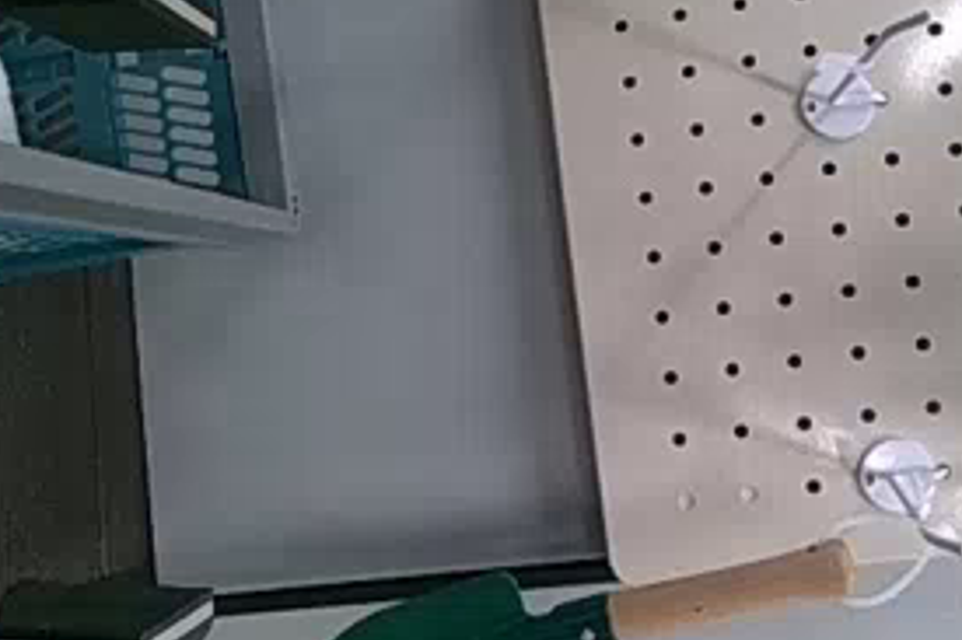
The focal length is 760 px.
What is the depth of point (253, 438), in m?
0.41
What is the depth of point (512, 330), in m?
0.40
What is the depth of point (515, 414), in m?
0.40
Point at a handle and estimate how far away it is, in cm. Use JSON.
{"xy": [655, 610], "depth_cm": 24.7}
